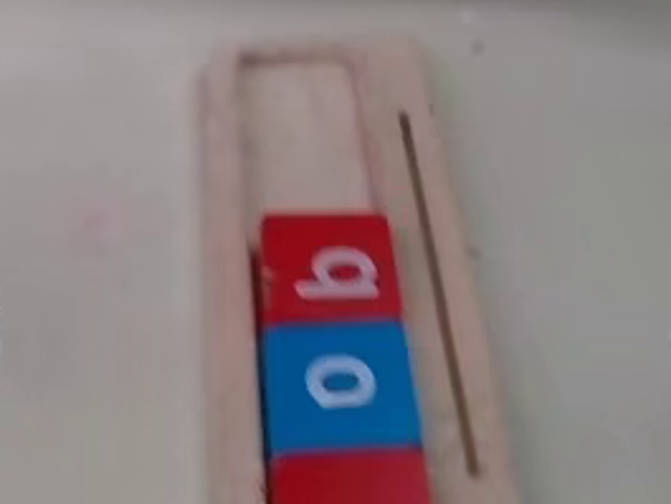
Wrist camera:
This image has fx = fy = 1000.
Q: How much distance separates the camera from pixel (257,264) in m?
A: 0.224 metres
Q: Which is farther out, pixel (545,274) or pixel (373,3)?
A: pixel (373,3)
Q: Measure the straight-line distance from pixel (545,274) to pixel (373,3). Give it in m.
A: 0.100 metres
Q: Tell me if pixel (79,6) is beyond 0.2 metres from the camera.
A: yes
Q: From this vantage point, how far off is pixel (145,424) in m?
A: 0.197 metres
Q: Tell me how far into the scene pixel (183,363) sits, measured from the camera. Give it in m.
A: 0.207 metres
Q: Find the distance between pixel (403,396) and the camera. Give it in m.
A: 0.202 metres
